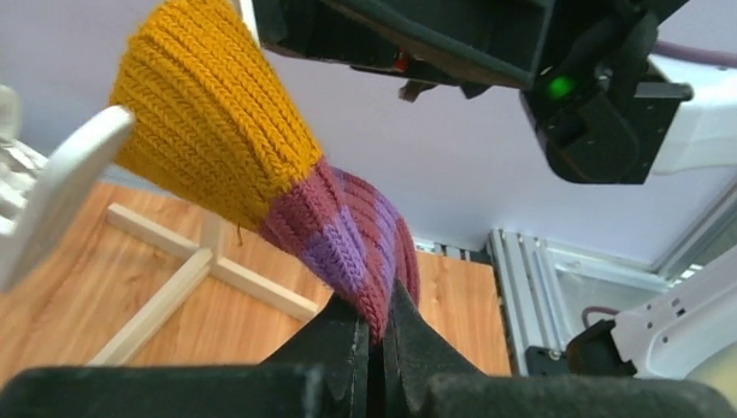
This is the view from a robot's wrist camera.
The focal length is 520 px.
[INFO] the spot at 275,21 vs the spot at 507,123 nearer: the spot at 275,21
[INFO] the spot at 151,95 depth from viewpoint: 98 mm
[INFO] estimated depth of the spot at 496,188: 752 mm
[INFO] depth at the spot at 490,253: 778 mm
[INFO] estimated depth of the spot at 270,277: 617 mm
